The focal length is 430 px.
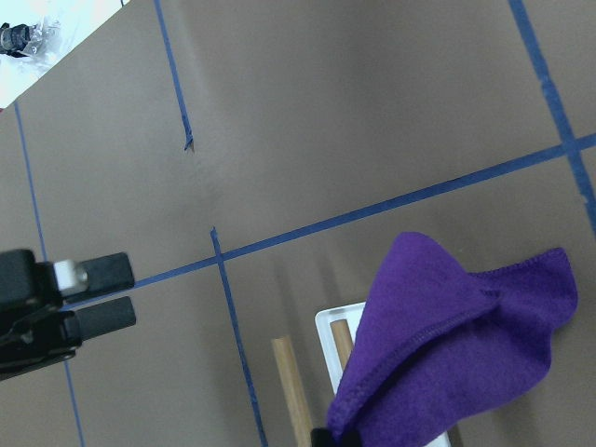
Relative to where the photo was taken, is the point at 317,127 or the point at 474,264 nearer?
the point at 474,264

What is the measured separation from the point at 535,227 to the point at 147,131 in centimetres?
51.4

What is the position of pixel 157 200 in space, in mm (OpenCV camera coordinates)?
(-204, -31, 622)

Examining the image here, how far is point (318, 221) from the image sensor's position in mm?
485

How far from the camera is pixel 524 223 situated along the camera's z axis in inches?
14.82

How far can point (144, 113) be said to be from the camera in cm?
62.8

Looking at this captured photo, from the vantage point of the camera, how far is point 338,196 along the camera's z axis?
470mm

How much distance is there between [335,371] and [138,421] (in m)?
0.376

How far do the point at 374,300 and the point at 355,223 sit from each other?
0.703 ft

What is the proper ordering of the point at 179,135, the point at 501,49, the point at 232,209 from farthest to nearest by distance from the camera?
1. the point at 179,135
2. the point at 232,209
3. the point at 501,49

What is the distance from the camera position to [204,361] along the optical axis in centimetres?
58.8

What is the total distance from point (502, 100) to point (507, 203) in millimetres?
92

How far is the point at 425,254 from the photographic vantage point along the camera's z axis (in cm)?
28.9

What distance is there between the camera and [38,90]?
0.774 meters

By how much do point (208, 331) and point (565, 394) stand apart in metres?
0.412

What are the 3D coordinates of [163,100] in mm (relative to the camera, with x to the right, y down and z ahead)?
(-191, -172, 606)

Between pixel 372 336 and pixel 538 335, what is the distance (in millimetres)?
211

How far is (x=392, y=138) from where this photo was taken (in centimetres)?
43.5

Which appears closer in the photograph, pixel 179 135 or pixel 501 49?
pixel 501 49

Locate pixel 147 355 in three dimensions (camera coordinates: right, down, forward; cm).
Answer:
(-22.9, 20.1, 65.0)

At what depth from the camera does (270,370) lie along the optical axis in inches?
20.83

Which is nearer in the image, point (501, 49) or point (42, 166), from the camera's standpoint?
point (501, 49)

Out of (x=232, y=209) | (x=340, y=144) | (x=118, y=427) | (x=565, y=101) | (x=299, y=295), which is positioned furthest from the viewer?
(x=118, y=427)
